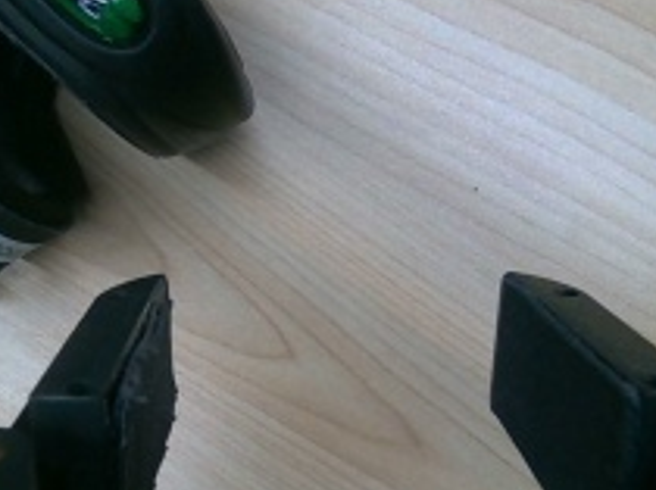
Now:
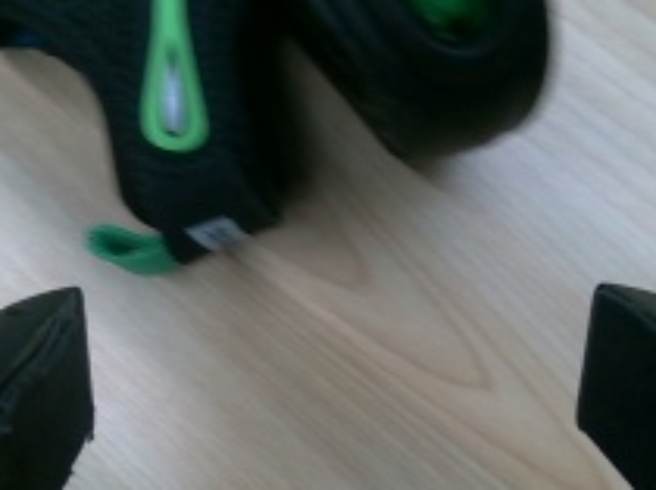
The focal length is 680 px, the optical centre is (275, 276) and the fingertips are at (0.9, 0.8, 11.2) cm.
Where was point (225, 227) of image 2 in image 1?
out of view
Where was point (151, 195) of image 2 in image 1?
out of view
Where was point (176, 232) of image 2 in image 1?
out of view
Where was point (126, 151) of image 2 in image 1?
out of view
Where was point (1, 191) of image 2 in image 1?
out of view
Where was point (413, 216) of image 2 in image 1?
[206, 209]
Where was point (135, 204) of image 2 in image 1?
out of view
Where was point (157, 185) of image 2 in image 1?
out of view
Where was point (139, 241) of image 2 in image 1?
out of view
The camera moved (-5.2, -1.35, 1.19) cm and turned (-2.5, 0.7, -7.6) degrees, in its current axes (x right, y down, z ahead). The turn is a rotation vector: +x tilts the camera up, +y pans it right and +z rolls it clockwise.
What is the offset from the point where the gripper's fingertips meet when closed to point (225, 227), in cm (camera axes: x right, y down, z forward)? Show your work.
Same point in image 1: out of view, so can't triangulate
Depth by eye ≈ 13.4 cm
Right of the camera = (x - centre x) × depth / focal length = (225 - 275) × 13.4 / 680 = -1.0 cm
Down from the camera = (y - centre y) × depth / focal length = (227 - 276) × 13.4 / 680 = -1.0 cm
Offset = (right, down, depth) - fingertips = (-1.0, -1.0, 13.4) - (0.9, 0.8, 11.2) = (-1.9, -1.8, 2.2) cm
Between the fingers? no
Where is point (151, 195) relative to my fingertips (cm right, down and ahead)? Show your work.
Same point in image 1: out of view, so can't triangulate
Depth by eye ≈ 12.5 cm
Right of the camera = (x - centre x) × depth / focal length = (151 - 275) × 12.5 / 680 = -2.3 cm
Down from the camera = (y - centre y) × depth / focal length = (195 - 276) × 12.5 / 680 = -1.5 cm
Offset = (right, down, depth) - fingertips = (-2.3, -1.5, 12.5) - (0.9, 0.8, 11.2) = (-3.2, -2.3, 1.3) cm
Between the fingers? no
